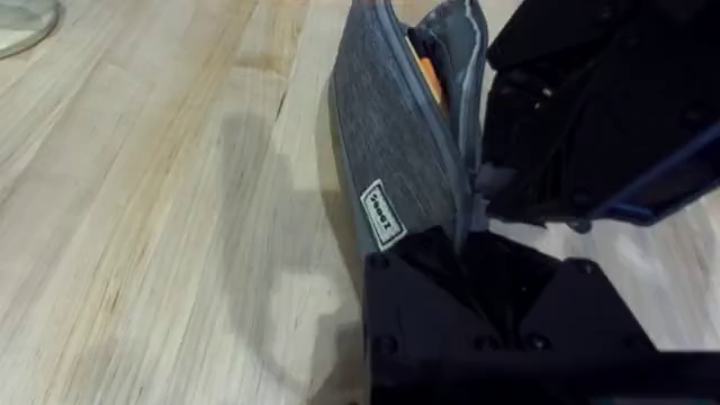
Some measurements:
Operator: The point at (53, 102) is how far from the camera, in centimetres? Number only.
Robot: 27.9
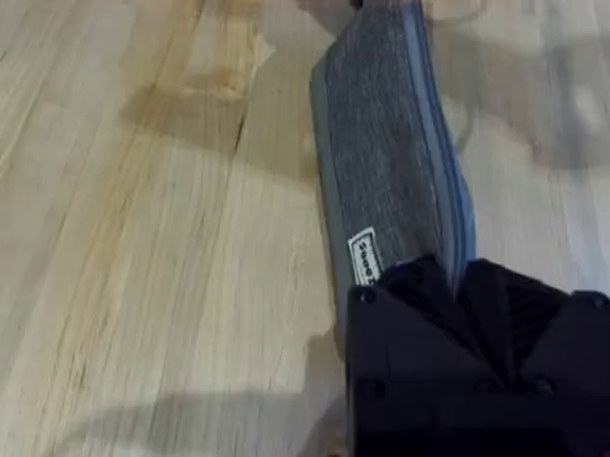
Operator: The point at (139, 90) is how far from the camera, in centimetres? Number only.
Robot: 33.3
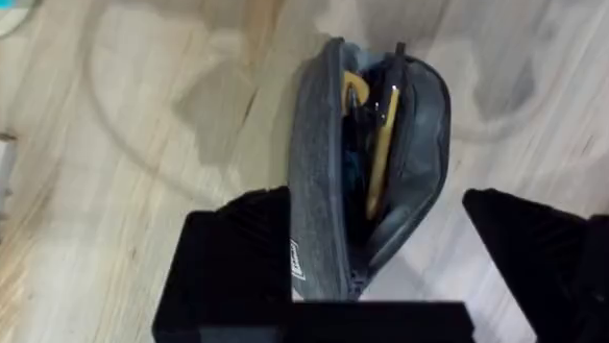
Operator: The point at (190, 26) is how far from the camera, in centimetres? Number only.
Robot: 31.2
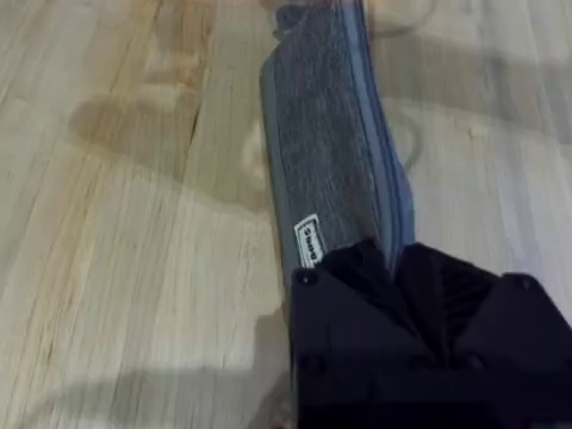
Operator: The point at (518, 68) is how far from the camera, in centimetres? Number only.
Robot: 37.5
